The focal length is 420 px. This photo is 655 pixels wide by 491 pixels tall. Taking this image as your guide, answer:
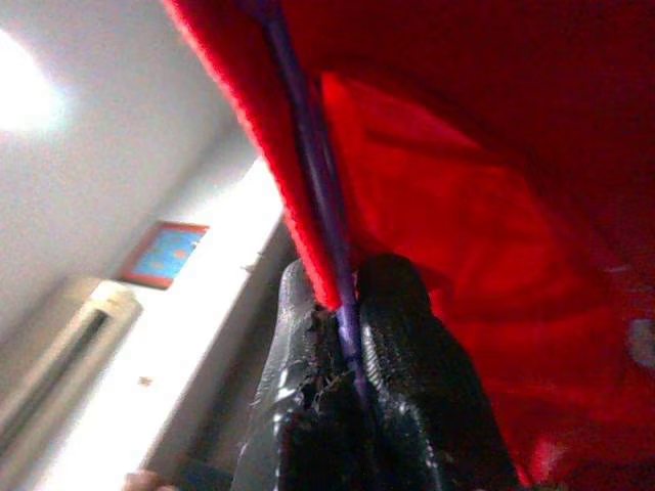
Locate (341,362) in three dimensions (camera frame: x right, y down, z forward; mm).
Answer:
(2, 20, 67)

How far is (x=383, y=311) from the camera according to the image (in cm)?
6.9

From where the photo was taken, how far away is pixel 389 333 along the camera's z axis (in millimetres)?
65

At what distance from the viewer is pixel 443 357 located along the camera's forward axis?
62mm

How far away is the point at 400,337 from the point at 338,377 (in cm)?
1.2

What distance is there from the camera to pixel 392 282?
0.237 feet

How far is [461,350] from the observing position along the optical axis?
0.212 feet

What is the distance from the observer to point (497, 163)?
136mm

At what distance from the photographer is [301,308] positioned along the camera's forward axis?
0.236ft

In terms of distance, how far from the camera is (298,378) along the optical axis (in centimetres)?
6.1

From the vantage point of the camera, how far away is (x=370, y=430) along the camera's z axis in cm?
6.1

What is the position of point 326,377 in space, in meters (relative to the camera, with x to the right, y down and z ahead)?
(0.000, 0.021, 0.063)

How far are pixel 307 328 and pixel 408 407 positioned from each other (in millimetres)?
20

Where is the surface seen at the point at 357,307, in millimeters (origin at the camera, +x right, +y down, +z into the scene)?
(5, 12, 73)

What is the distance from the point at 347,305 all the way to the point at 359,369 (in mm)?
11
